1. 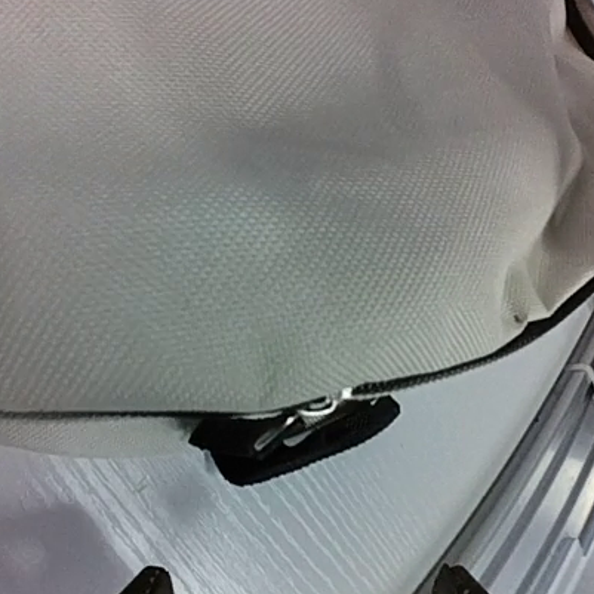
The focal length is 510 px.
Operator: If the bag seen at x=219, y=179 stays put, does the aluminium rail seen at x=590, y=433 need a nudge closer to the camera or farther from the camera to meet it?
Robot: Closer
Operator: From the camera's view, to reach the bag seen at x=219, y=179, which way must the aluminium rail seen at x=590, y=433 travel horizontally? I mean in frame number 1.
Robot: Left
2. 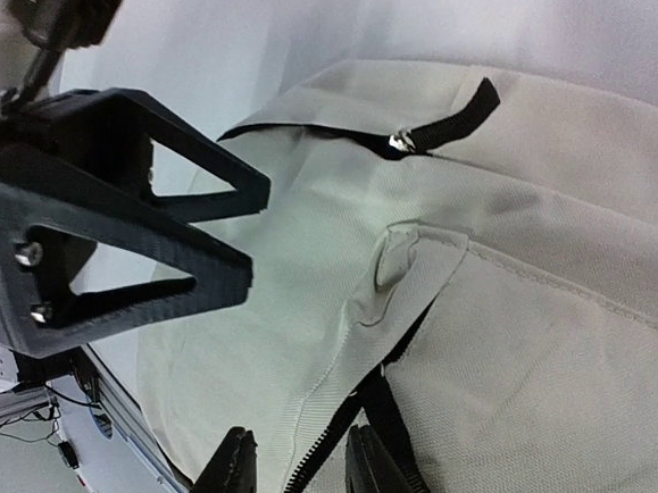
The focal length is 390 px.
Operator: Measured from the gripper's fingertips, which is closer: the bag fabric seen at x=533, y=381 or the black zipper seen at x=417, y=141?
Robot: The bag fabric
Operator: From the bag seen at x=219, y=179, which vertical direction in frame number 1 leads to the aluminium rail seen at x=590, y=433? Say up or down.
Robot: Down
